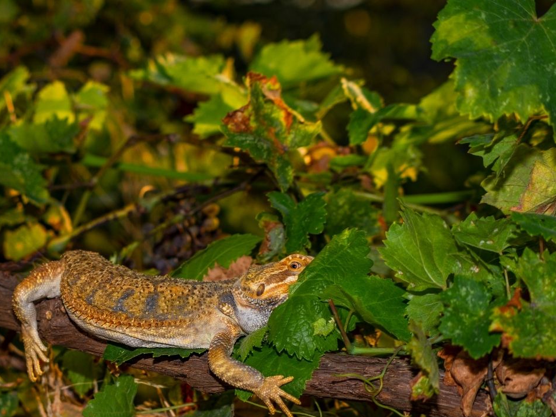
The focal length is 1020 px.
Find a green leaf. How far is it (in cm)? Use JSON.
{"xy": [309, 296], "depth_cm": 77.5}
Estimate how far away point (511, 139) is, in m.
0.78
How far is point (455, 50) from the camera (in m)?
0.73
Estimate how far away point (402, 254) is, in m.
0.76
